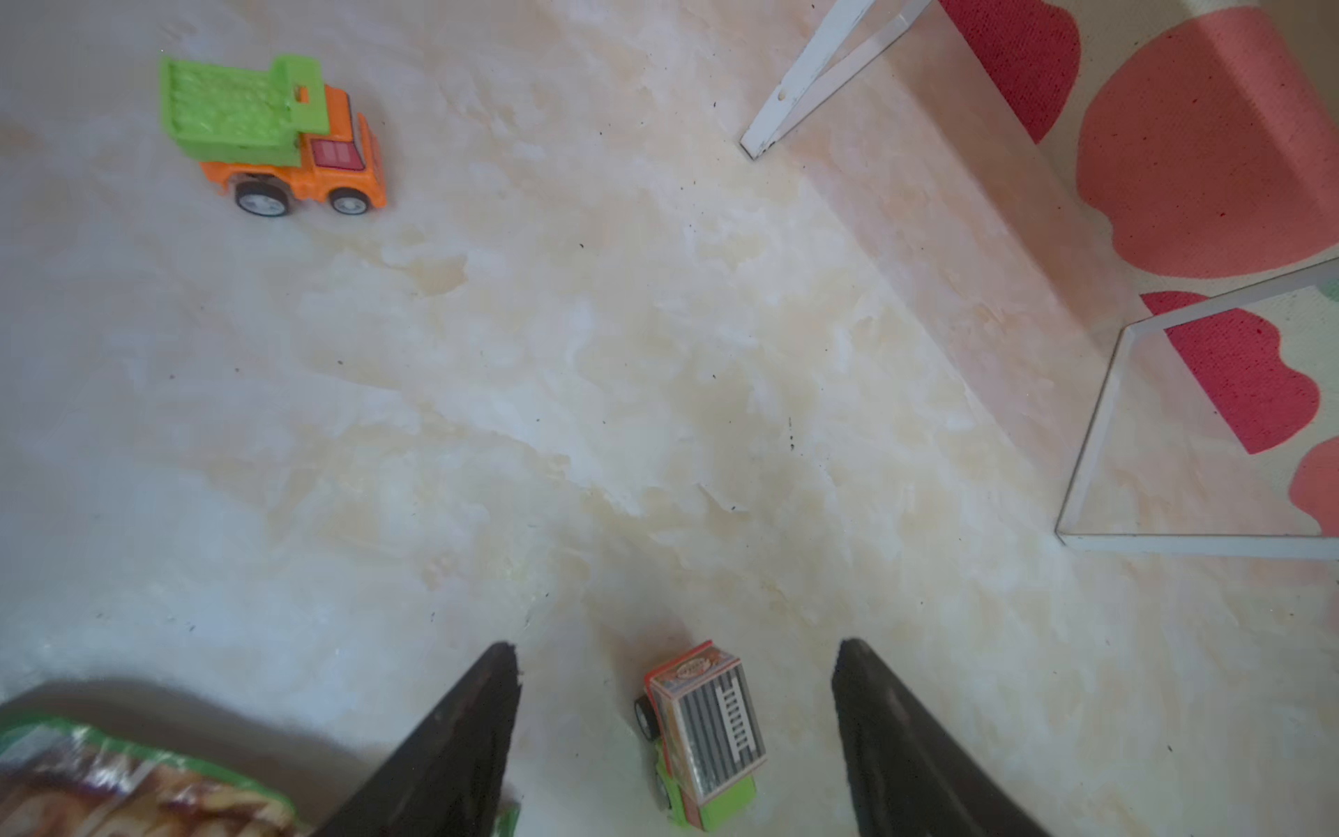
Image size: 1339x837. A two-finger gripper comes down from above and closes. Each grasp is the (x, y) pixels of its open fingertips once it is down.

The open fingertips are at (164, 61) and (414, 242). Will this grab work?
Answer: Yes

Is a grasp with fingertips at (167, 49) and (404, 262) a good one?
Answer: Yes

